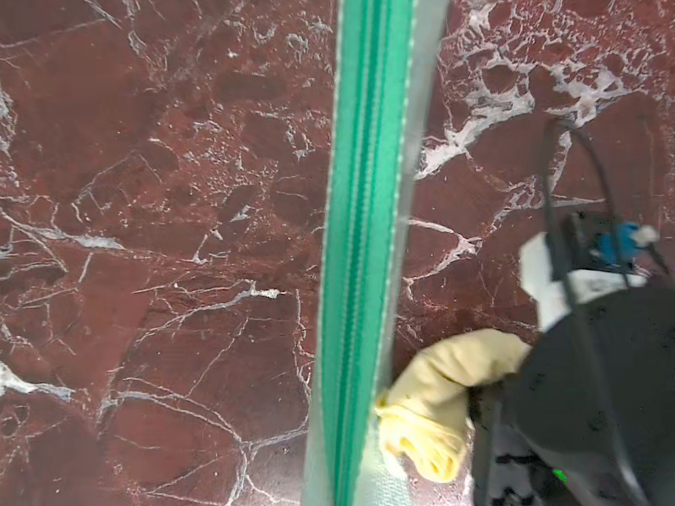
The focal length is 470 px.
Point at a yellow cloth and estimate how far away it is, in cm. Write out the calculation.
Pixel: (423, 405)
Endpoints: (406, 455), (479, 329)
Apparent size = sqrt((479 - 406)^2 + (455 - 329)^2) = 146 px
Physical size: about 8.7 cm
Distance from the camera = focal length * physical size / apparent size = 470 * 8.7 / 146 = 28.0 cm
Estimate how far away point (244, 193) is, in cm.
34.1
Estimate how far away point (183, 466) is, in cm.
33.2
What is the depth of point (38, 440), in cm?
33.1
